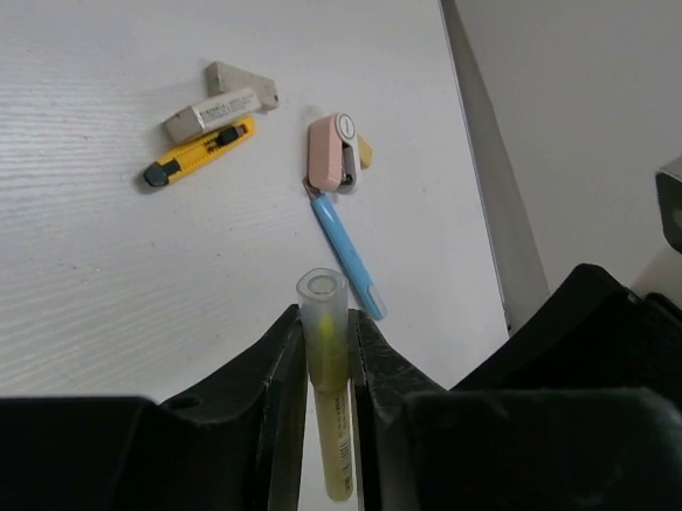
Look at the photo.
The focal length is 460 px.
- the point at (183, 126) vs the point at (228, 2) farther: point at (228, 2)
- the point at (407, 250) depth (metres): 0.485
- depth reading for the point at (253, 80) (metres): 0.320
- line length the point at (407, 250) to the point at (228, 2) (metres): 0.279
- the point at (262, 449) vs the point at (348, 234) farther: point at (348, 234)
